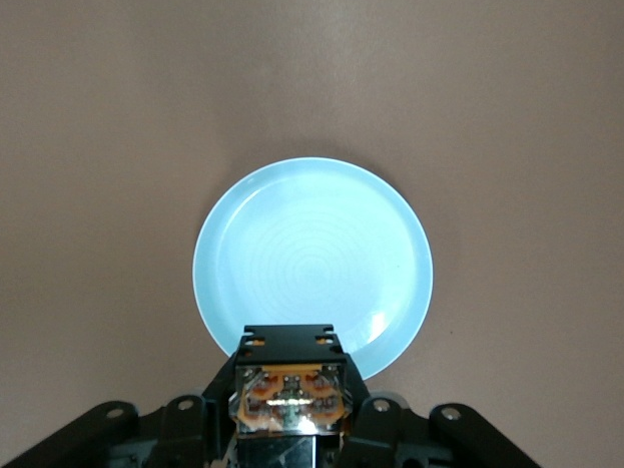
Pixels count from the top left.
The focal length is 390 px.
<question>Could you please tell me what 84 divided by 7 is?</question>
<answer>84 divided by 7 is 12.</answer>
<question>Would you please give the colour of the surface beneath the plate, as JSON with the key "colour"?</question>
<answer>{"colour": "brown"}</answer>
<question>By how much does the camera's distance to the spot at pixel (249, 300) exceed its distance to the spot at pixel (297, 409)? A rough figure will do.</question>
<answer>20 cm</answer>
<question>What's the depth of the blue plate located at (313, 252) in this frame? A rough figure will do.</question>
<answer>31 cm</answer>
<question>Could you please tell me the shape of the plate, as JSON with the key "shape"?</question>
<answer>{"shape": "round"}</answer>
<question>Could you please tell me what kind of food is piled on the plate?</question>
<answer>There is actually no food on the plate, as it's empty.</answer>
